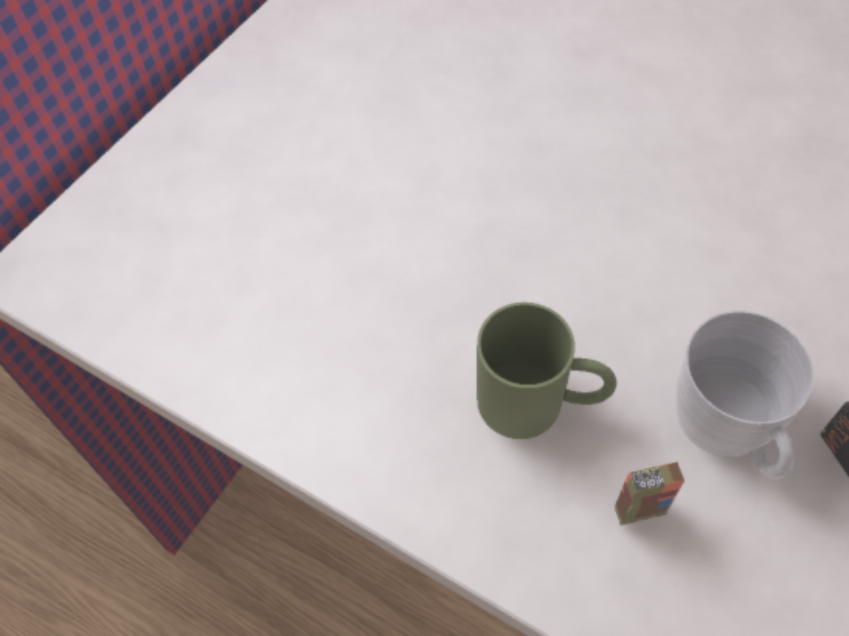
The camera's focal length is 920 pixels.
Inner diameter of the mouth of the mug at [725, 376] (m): 0.090
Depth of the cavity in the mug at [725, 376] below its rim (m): 0.081
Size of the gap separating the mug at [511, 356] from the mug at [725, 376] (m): 0.048
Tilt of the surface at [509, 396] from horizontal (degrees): 90
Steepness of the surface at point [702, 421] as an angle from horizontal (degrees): 87
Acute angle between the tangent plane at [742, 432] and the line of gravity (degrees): 1
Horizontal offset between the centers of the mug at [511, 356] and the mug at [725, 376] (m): 0.165
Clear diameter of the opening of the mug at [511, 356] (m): 0.067
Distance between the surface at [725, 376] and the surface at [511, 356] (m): 0.179
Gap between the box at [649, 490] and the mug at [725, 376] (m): 0.045
